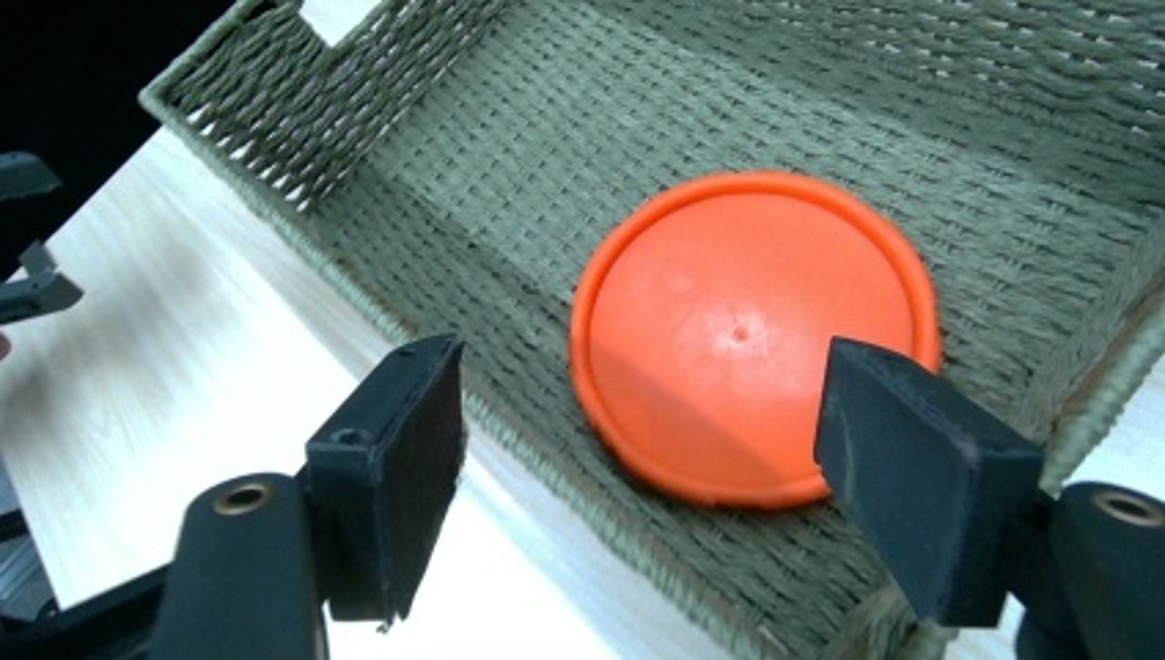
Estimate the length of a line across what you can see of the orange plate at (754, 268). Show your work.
True size: about 14.7 cm
Edge pixels: (627, 466), (859, 205)
Size in pixels = sqrt((859 - 627)^2 + (466 - 205)^2) = 349 px
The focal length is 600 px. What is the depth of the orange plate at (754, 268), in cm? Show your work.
Depth = focal length * true size / size in pixels = 600 * 14.7 / 349 = 25.3 cm
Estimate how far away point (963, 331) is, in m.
0.242
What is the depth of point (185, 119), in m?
0.286
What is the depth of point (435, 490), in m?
0.086
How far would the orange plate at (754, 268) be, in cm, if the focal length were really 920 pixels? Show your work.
Depth = focal length * true size / size in pixels = 920 * 14.7 / 349 = 38.8 cm
